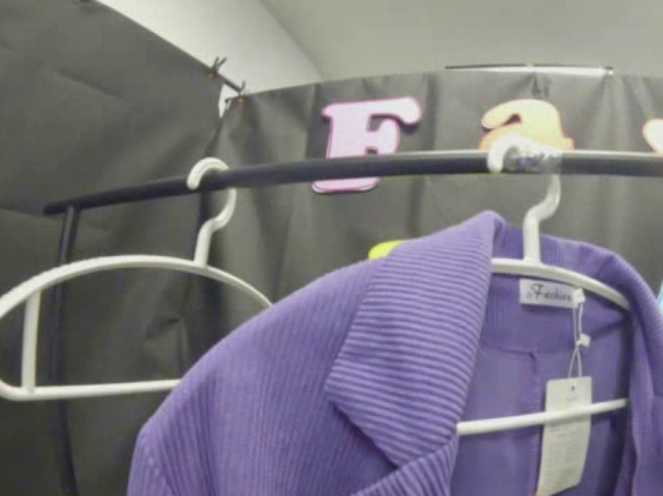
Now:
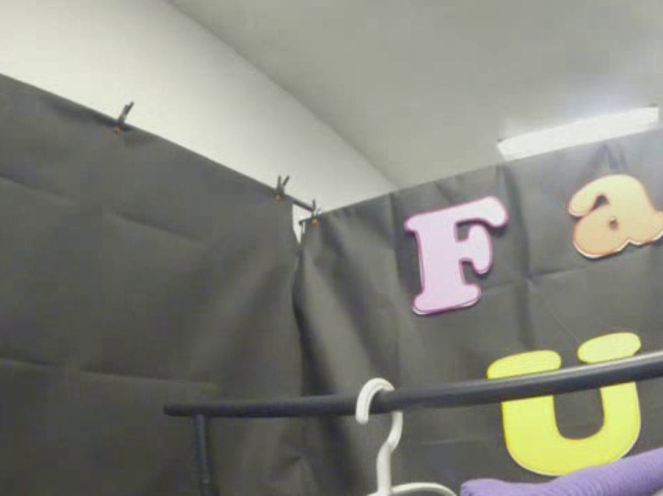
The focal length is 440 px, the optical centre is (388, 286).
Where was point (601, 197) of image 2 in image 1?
[515, 116]
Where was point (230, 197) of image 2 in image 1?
[165, 68]
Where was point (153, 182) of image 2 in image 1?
[96, 45]
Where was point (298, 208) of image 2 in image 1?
[227, 87]
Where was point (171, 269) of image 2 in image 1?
[92, 124]
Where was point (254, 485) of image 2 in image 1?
[129, 342]
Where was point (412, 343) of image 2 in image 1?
[304, 218]
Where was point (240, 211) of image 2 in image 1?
[170, 81]
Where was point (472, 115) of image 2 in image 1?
[427, 36]
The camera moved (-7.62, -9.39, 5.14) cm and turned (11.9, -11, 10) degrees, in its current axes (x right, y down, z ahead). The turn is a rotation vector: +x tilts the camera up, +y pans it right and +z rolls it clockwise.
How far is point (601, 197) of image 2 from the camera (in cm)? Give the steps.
Same point in image 1: (515, 116)
Lens distortion: too large to triangulate
Depth by eye ≈ 93.8 cm
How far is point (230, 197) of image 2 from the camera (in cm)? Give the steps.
Same point in image 1: (165, 68)
Lens distortion: too large to triangulate
Depth by eye ≈ 127.2 cm
